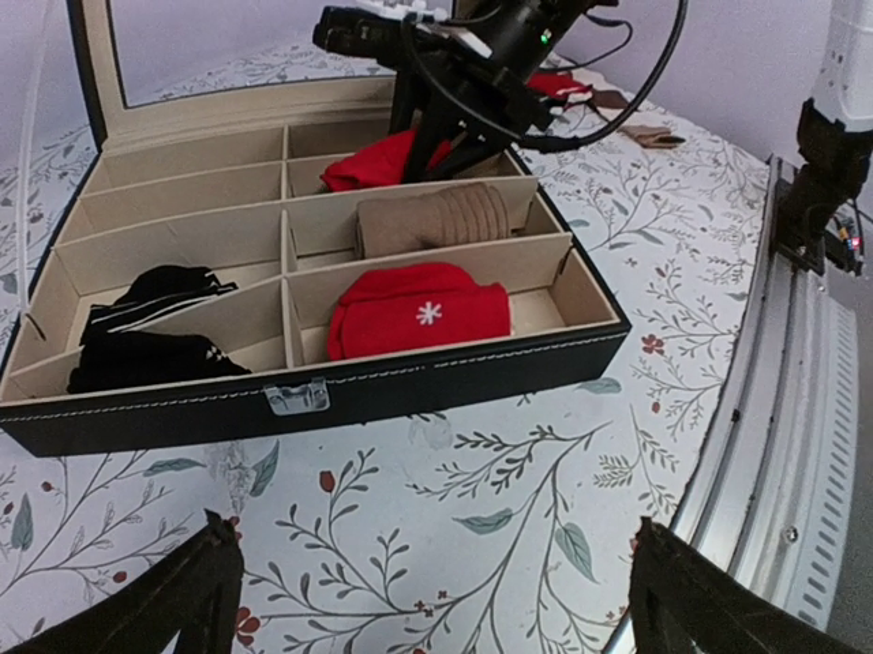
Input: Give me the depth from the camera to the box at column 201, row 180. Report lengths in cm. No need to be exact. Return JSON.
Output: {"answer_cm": 29}
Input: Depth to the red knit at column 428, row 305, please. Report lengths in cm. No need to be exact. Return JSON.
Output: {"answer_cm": 22}
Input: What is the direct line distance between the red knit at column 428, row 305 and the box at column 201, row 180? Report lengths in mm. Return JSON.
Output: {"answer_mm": 196}
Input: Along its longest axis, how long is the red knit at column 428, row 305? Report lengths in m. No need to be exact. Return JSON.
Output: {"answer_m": 0.09}
